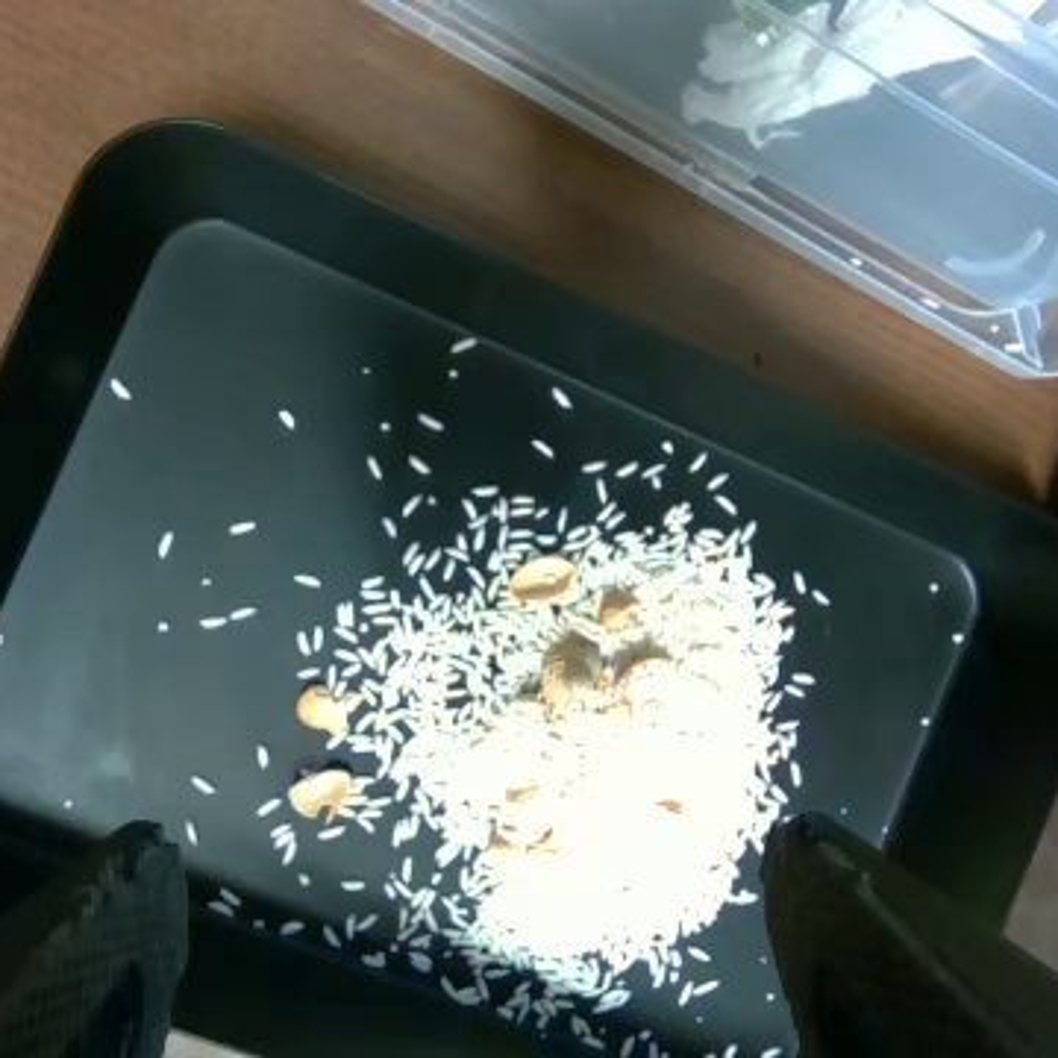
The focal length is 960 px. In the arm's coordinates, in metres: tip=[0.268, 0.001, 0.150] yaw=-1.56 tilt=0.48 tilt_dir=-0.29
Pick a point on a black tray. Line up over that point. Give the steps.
Black tray: pixel (30, 745)
Going straight down, the gripper lands at: (368, 659)
Offset right in the picture: about -0.085 m
Offset up in the picture: about -0.021 m
Picture right, in the arm's axes = (cos(yaw), sin(yaw)) = (cos(-1.56), sin(-1.56)) = (0.011, -1.000)
Picture up, in the arm's axes = (-sin(yaw), cos(yaw)) = (1.000, 0.011)
Move = offset right * picture right + offset up * picture up = -0.085 * (0.011, -1.000) + (-0.021) * (1.000, 0.011) = (-0.022, 0.085) m
Target = tip + move = (0.268, 0.001) + (-0.022, 0.085) = (0.246, 0.086) m
Distance to move = sqrt((-0.022)^2 + 0.085^2) = 0.088 m
Already lined up (within 0.02 m)? 0.088 >= 0.02, so no
